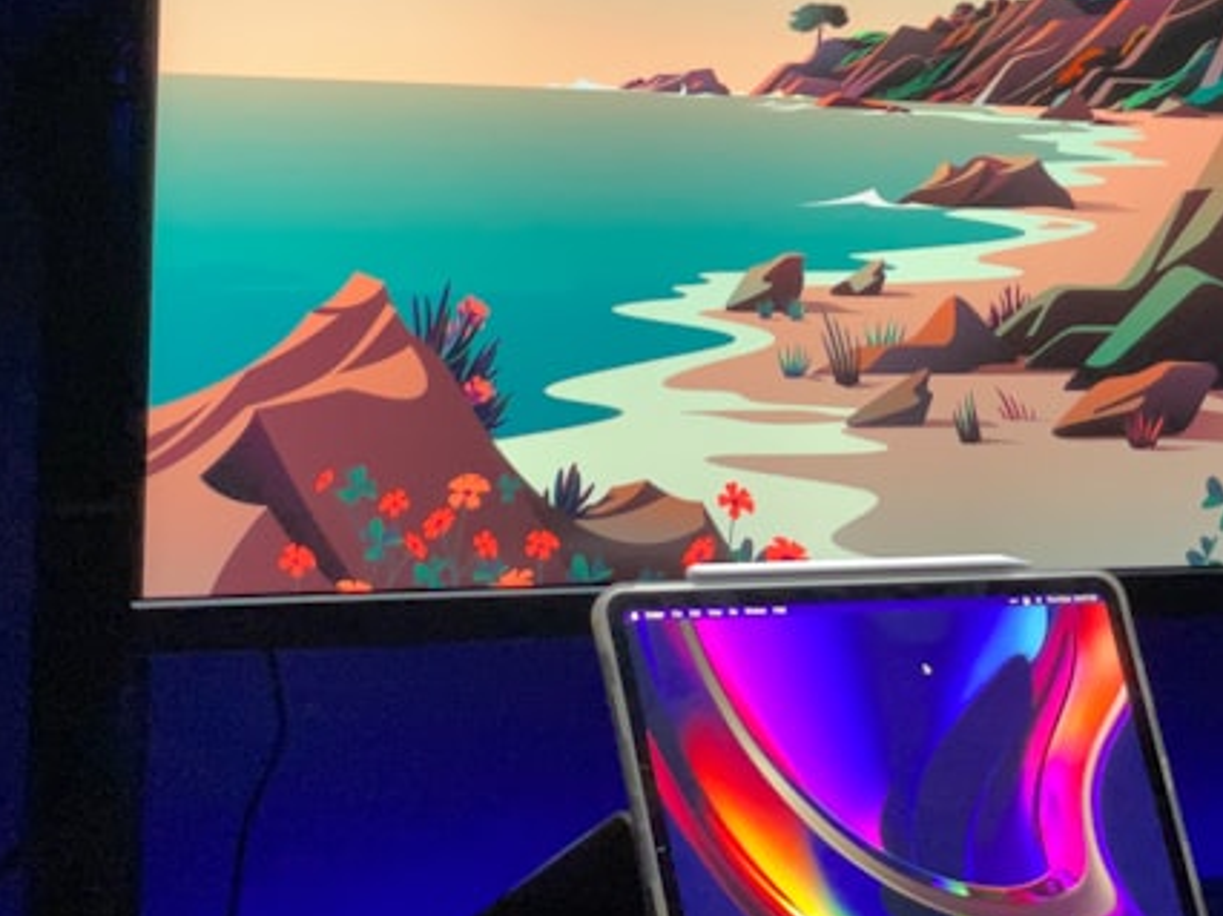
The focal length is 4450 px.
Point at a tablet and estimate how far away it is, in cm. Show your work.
Pixel: (888, 793)
Edges: (630, 782), (1175, 811)
Apparent span = sqrt((1175 - 630)**2 + (811 - 782)**2) = 546 px
Actual span ~ 22.8 cm
Depth = focal length * actual span / apparent span = 4450 * 22.8 / 546 = 185.8 cm
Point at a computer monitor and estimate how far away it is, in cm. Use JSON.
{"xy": [742, 159], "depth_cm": 200.9}
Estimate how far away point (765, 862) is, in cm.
181.9
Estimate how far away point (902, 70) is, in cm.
204.6
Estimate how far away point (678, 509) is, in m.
1.99
